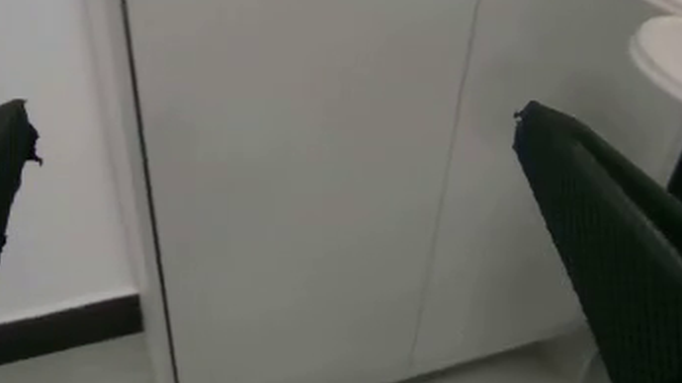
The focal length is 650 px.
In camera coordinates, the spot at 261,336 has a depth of 20.4in.
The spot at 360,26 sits 15.1in from the camera.
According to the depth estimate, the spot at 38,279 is 26.4in from the camera.
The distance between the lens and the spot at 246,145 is 15.6in.
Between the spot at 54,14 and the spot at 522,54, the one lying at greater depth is the spot at 54,14.
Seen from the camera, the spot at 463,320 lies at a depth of 25.0in.
